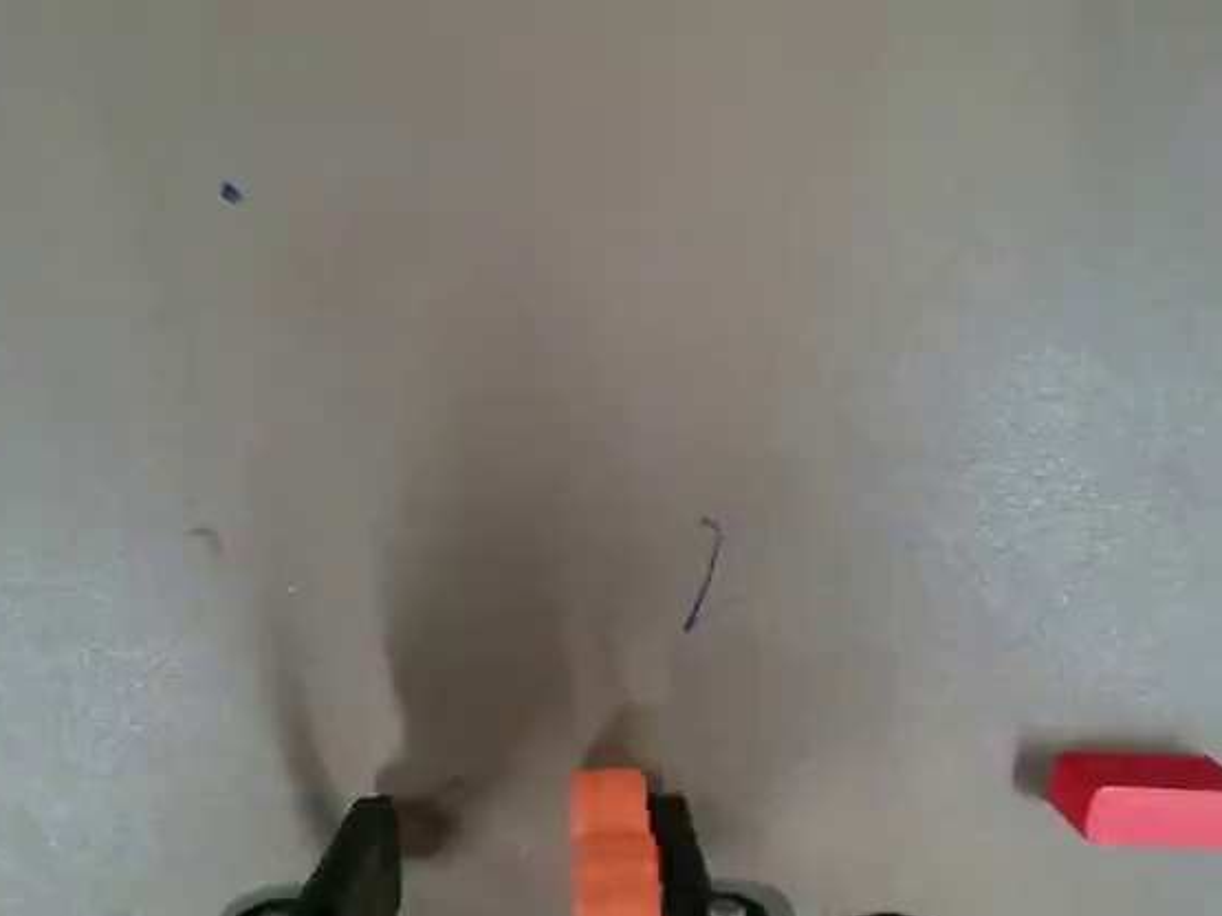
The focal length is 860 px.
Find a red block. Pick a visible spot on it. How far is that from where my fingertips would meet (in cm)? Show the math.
Where the fingertips would meet: pixel (526, 831), depth ≈ 15.6 cm
Red block: pixel (1126, 798), depth ≈ 14.8 cm
Ahead = object depth − fingertip depth = 14.8 − 15.6 = -0.8 cm
Right of the fingertips ≈ 10.6 cm
Down from the fingertips ≈ -0.8 cm
Distance = √(ahead² + right² + down²) = √((-0.8)² + 10.6² + (-0.8)²) = 10.7 cm
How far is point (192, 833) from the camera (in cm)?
15.9
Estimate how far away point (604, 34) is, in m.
0.126
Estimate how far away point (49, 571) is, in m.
0.146
